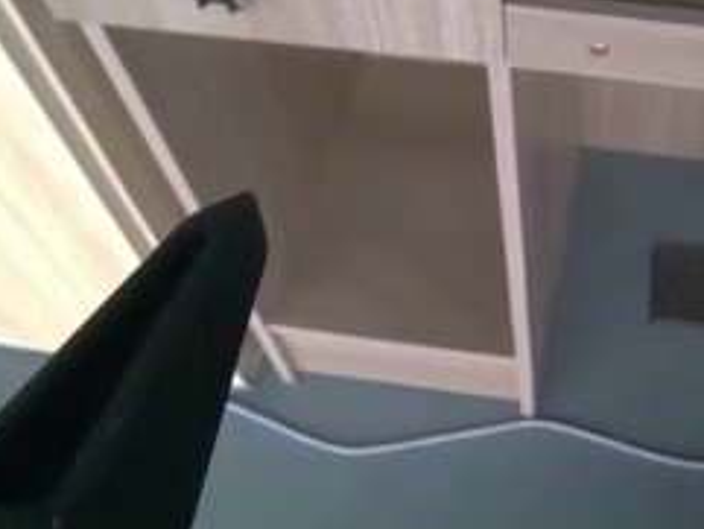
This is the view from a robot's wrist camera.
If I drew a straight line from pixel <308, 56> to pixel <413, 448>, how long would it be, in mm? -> 440 mm or so.
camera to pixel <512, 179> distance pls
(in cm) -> Depth: 72.5 cm.
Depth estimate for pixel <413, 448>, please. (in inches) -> The depth is 43.7 in.
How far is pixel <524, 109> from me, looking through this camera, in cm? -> Pixel <524, 109> sits about 71.0 cm away.
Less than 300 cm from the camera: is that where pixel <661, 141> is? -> yep
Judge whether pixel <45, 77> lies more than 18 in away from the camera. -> yep
